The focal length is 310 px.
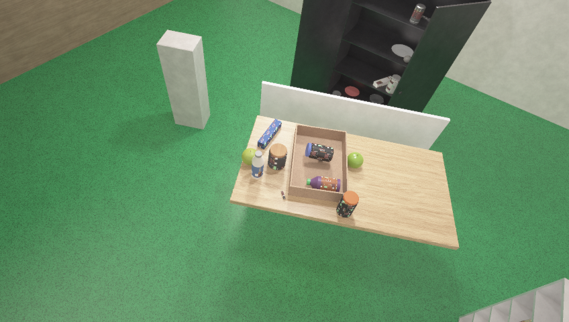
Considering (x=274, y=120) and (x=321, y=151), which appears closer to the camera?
(x=321, y=151)

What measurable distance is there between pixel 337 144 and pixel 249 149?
1.559 ft

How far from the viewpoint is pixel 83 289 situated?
1829mm

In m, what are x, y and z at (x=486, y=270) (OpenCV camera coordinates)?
(1.407, 0.763, 2.177)

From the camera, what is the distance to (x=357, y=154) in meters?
1.515

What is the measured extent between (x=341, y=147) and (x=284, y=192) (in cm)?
42.1

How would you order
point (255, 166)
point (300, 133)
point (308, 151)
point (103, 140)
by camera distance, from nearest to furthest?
1. point (255, 166)
2. point (308, 151)
3. point (300, 133)
4. point (103, 140)

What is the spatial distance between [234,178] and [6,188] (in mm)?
1550

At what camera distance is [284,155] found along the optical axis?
4.682ft

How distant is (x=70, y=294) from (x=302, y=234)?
1433 mm

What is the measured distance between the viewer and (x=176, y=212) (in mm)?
2180

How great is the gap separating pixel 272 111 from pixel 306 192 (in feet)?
2.176

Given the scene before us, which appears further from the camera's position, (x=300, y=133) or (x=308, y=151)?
(x=300, y=133)

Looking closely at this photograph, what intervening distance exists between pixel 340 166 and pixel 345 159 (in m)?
0.068

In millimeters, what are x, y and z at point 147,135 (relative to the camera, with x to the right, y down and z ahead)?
(-1116, -206, 2558)

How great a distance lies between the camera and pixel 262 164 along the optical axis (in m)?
1.375

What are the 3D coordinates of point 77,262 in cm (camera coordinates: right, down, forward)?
(-126.6, 62.2, 191.4)

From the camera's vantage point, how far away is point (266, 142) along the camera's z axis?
1552mm

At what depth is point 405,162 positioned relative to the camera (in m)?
1.618

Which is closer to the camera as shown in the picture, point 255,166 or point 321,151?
point 255,166

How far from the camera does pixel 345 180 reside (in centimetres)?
143.2

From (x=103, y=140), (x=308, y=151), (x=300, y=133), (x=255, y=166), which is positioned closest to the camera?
(x=255, y=166)

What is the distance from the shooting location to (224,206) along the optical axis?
225.2cm
